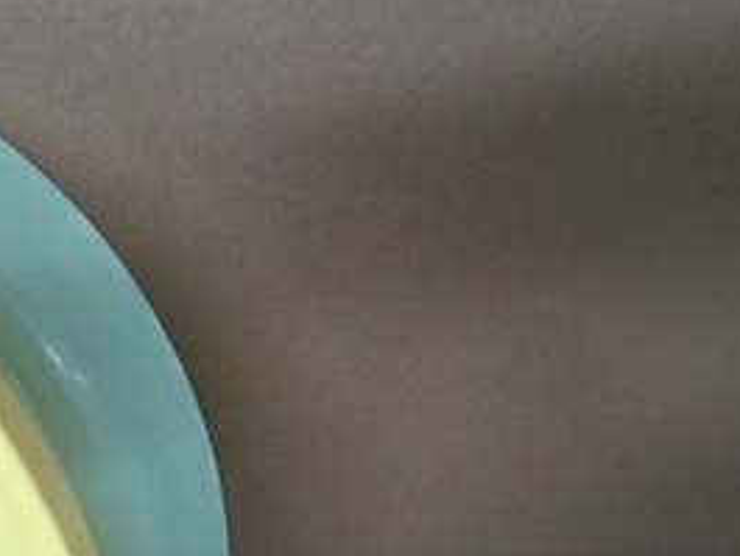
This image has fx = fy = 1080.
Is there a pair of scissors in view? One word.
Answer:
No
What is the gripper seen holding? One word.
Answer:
Nothing
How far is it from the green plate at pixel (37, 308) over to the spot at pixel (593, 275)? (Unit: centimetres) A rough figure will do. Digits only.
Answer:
8
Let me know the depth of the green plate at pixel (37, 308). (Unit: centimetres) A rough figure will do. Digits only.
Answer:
16
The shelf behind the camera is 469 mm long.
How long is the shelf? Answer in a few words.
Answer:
469 mm long
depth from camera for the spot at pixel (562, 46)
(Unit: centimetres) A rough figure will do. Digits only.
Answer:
15
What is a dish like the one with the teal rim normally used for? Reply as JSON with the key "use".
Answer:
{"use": "holding food"}
